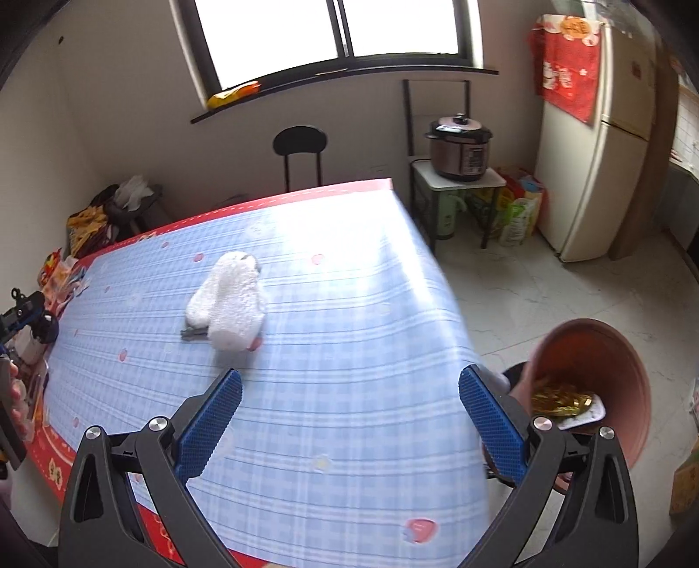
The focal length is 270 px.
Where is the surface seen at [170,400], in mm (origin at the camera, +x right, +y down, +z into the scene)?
(-249, 153, 295)

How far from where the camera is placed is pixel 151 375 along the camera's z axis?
32.4 centimetres

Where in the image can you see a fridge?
[599,140]

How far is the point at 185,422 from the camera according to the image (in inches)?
2.71

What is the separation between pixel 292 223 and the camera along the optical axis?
0.496 m

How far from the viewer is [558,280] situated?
1.122 metres

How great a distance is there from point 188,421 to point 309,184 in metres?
1.468

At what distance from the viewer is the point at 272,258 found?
43.9cm

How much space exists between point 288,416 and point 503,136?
66.59 inches

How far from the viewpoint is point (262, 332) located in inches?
13.55

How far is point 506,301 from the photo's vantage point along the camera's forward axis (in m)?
1.120

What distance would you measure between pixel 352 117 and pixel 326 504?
140.2cm

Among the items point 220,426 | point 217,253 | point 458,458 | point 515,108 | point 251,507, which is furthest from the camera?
point 515,108

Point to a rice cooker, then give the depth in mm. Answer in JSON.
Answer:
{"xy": [459, 146], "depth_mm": 905}

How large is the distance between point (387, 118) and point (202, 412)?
1419 millimetres

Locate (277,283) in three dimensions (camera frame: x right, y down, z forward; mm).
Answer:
(-107, -12, 399)

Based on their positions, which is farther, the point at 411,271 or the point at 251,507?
the point at 411,271

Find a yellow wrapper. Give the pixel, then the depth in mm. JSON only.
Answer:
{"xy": [558, 395], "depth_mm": 331}

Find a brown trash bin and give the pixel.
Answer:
(599, 380)

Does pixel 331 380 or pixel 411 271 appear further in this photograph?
pixel 411 271

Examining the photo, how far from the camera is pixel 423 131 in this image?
119.6 centimetres
